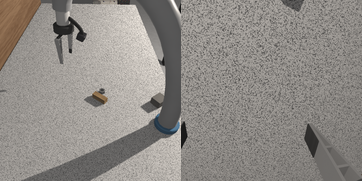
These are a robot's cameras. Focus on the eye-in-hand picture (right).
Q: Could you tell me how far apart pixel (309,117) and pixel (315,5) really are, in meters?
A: Roughly 0.186 m
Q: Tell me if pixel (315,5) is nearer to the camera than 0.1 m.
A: No
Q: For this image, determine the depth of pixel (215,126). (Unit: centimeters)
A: Roughly 26.1 cm
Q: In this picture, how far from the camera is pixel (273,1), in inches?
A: Roughly 8.3 in
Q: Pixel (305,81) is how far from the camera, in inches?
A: Roughly 10.3 in
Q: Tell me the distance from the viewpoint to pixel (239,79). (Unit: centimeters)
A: Roughly 24.1 cm
